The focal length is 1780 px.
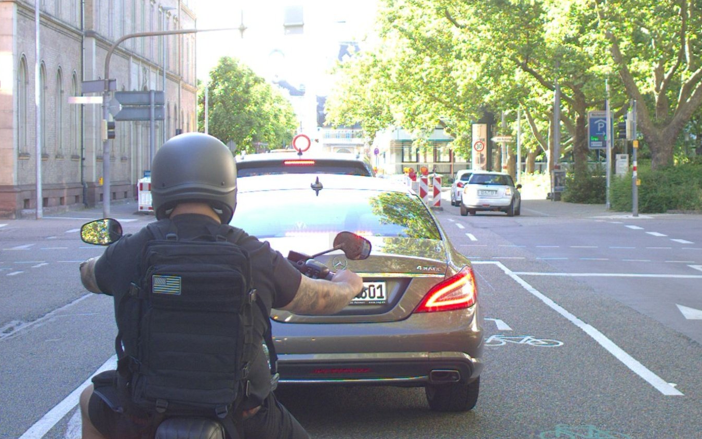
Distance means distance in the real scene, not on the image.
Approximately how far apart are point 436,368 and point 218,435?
489cm

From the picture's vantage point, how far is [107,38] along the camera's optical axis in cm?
6064

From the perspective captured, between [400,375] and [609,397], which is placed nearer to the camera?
[400,375]

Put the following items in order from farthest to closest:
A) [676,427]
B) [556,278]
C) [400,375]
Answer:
[556,278]
[676,427]
[400,375]

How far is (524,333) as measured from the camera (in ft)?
52.4

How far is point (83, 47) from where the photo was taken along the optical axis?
57.3 m

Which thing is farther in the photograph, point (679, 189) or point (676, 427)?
point (679, 189)

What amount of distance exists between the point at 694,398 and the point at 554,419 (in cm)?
144

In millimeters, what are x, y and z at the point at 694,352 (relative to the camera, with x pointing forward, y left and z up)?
(14626, -2820, -1083)

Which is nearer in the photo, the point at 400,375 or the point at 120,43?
the point at 400,375

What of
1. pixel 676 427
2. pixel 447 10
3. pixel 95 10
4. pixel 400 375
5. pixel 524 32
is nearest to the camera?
pixel 400 375

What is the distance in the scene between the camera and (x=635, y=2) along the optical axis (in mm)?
63658

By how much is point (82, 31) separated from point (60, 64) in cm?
409

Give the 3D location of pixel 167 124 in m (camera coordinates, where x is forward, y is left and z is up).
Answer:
(77.48, 8.01, 4.10)

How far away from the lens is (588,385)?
40.0 feet

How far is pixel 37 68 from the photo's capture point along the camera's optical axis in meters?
50.5

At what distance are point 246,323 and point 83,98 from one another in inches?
2098

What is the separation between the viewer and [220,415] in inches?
191

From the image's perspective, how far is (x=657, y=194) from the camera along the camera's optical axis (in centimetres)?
5543

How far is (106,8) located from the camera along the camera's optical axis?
2387 inches

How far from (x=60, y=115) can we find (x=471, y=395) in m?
44.5

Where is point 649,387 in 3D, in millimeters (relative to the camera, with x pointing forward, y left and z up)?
(12184, -2043, -1140)

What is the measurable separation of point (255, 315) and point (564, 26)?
2171 inches
